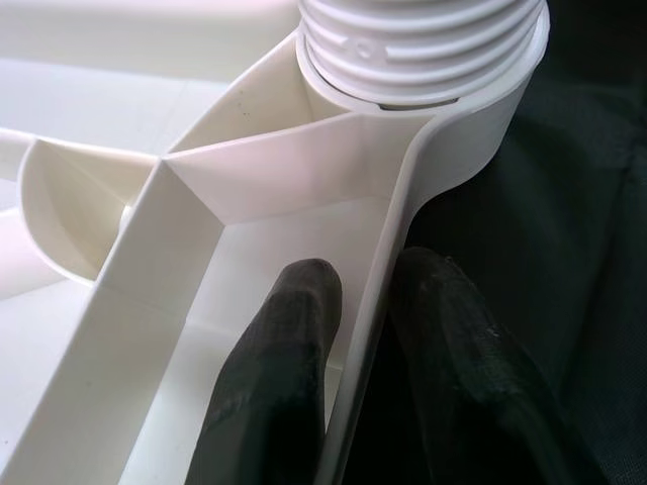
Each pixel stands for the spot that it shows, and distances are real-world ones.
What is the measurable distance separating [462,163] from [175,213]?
0.278 ft

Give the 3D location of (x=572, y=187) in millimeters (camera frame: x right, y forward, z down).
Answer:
(68, 120, -16)

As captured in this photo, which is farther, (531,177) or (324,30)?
(531,177)

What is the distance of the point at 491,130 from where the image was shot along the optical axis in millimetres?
105

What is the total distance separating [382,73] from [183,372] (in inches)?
3.89

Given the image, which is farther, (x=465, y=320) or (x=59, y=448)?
(x=59, y=448)

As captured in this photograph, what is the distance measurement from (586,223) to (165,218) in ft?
0.39

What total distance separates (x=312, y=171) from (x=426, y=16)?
52 millimetres

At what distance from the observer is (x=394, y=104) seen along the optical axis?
0.10m

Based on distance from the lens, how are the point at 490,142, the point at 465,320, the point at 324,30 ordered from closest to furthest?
1. the point at 465,320
2. the point at 324,30
3. the point at 490,142

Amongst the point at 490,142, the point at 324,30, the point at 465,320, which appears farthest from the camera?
the point at 490,142

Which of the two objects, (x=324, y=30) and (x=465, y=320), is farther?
(x=324, y=30)

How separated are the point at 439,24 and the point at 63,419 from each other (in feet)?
0.39

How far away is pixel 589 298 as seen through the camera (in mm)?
107

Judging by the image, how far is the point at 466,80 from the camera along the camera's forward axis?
0.09 m

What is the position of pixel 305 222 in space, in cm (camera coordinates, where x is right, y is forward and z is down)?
(-1.0, 13.4, -0.7)

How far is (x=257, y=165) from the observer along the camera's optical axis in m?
0.12

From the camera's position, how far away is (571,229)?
0.380ft

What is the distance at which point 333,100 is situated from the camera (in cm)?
10.2

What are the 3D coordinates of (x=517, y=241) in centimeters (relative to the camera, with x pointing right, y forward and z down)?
(5.1, 11.8, 0.0)

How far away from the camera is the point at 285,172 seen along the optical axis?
0.388 ft

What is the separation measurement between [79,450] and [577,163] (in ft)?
0.51

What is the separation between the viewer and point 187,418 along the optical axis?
11.6 cm
